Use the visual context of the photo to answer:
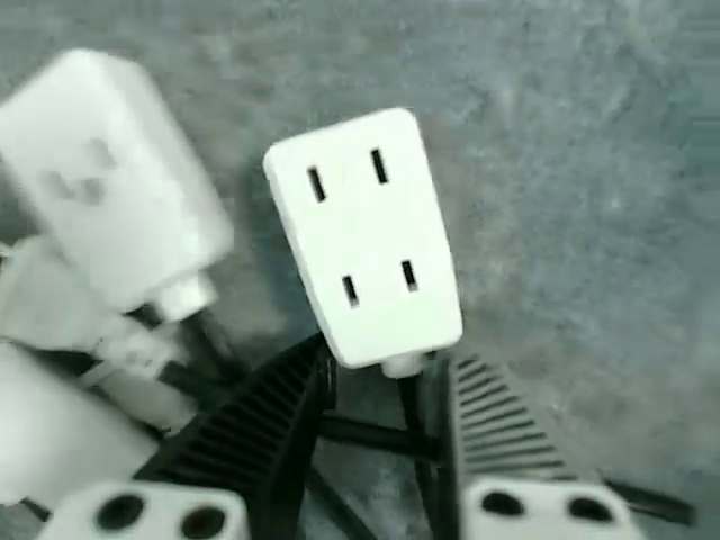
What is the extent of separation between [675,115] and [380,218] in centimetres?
5.9

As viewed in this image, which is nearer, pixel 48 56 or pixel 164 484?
pixel 164 484

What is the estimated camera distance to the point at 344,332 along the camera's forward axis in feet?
0.314

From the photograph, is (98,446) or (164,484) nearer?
(164,484)

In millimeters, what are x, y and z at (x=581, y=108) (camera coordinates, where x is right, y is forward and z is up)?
(42, 97, 30)

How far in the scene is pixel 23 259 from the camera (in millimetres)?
100

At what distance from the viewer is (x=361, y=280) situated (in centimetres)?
9.2

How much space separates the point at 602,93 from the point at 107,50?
9.7cm

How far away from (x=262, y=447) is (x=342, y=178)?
49 millimetres

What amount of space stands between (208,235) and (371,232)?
33 mm

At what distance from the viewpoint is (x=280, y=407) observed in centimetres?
10.1

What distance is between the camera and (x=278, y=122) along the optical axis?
103mm

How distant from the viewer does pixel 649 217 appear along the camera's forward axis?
10.1 cm

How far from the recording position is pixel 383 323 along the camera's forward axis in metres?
0.095

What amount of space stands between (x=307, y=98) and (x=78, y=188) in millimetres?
46

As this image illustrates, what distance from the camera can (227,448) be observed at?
89 millimetres

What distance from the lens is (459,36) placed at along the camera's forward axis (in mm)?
96

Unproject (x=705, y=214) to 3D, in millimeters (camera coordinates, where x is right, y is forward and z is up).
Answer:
(67, 99, 11)

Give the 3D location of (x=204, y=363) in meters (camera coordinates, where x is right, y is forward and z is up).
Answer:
(-0.035, 0.113, -0.021)

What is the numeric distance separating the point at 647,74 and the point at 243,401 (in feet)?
0.321
